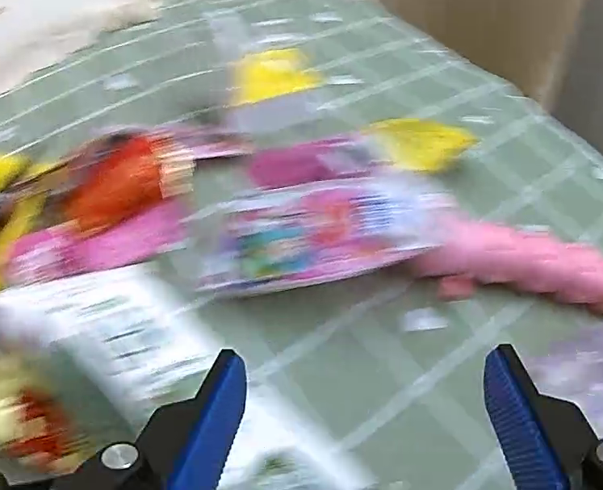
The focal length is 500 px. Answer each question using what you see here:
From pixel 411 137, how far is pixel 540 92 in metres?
0.627

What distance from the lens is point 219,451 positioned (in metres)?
0.094

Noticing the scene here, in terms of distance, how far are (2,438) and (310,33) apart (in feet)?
1.261

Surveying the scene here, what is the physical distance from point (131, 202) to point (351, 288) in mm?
122

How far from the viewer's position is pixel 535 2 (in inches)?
28.06

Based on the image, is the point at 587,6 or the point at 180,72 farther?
the point at 587,6

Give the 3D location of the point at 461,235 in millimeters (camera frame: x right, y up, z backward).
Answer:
(76, 5, -229)

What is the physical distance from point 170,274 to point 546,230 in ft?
0.711

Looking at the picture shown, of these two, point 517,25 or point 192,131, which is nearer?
point 192,131

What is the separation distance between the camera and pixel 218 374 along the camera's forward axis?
0.344ft

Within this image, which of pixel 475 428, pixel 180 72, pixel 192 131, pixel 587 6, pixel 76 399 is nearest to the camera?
pixel 76 399

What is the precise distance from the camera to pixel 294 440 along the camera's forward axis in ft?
0.552

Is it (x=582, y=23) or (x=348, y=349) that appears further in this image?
(x=582, y=23)

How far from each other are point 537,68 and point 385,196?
27.63 inches

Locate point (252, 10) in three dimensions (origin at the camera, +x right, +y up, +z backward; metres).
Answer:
(-0.053, 0.227, -0.443)

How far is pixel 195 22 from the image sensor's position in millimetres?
427

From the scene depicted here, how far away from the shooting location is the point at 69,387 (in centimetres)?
16.5

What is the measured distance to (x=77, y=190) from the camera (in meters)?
0.256

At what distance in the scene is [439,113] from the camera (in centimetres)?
34.0

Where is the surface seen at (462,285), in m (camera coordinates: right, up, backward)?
(0.078, -0.020, -0.232)

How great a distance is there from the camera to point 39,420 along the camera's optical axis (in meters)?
0.176

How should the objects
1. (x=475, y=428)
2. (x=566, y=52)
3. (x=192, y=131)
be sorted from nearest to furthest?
(x=475, y=428) → (x=192, y=131) → (x=566, y=52)

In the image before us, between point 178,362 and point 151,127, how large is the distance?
196mm
